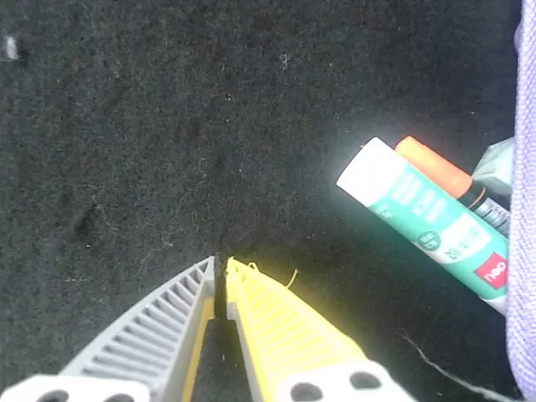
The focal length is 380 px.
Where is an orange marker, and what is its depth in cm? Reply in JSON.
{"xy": [440, 172], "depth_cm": 13.1}
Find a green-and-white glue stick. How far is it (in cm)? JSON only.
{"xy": [426, 222], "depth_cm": 12.1}
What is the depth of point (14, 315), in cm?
14.9
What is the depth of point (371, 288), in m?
0.143
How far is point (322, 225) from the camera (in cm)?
14.4
